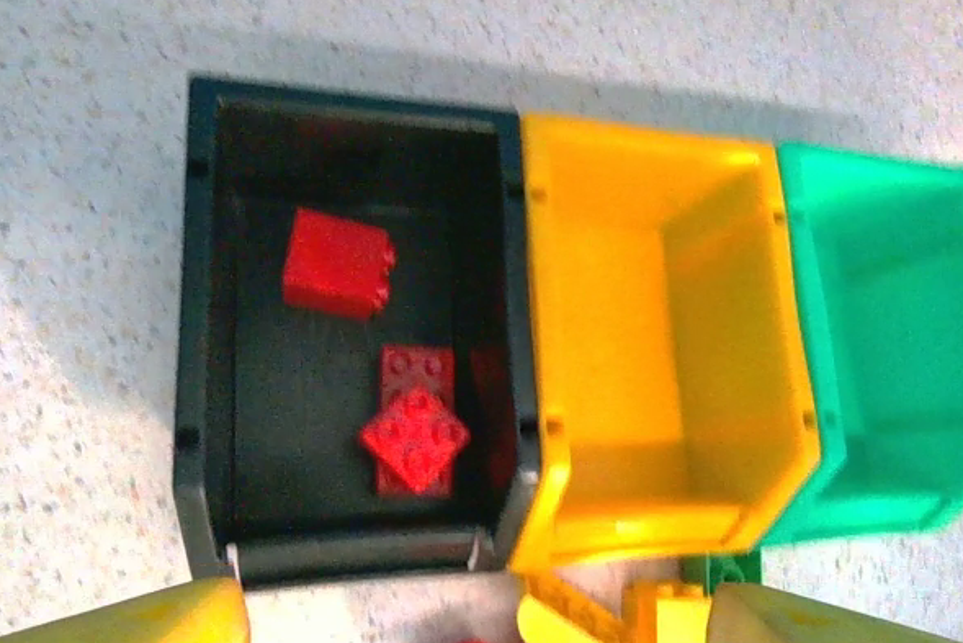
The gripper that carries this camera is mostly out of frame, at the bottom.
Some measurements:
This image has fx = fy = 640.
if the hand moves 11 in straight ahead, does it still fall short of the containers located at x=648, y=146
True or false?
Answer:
false
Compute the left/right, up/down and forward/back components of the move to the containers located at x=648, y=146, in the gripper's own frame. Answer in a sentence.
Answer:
In the gripper's frame, the offset from the fingertips to the containers located at x=648, y=146 is 7 cm right, 4 cm up and 21 cm forward.
